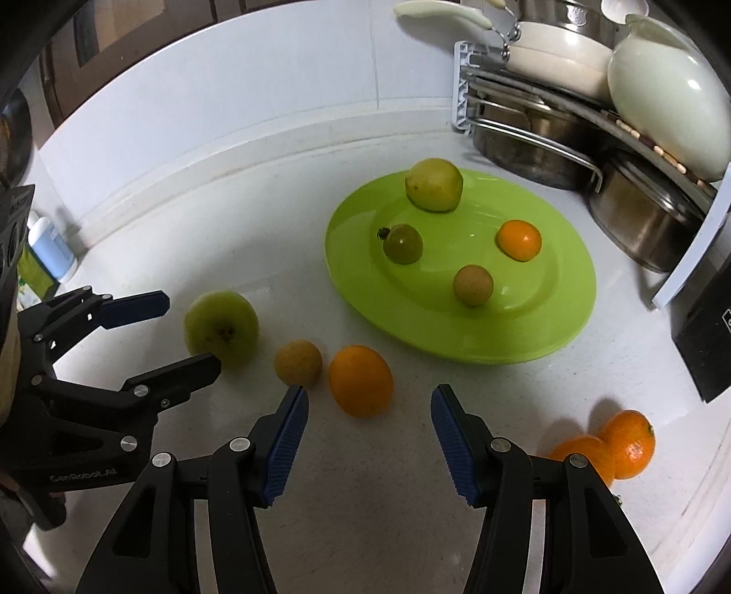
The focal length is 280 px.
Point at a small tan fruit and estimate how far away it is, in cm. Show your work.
Location: (297, 361)
Edge pixels: (273, 359), (322, 365)
Span in pixels = √((322 − 273)² + (365 − 359)²) = 49 px
Physical span ≈ 2.8 cm
Distance from the camera = focal length × physical span / span in pixels = 280 × 2.8 / 49 = 16.0 cm
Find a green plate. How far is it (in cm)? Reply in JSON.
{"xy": [567, 320], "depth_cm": 15.2}
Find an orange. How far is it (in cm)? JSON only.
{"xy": [361, 380], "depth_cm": 13.3}
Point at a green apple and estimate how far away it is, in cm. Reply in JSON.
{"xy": [220, 327], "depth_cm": 14.3}
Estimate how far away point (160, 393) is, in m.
0.10
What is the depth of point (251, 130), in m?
0.32
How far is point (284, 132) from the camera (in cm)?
33.3
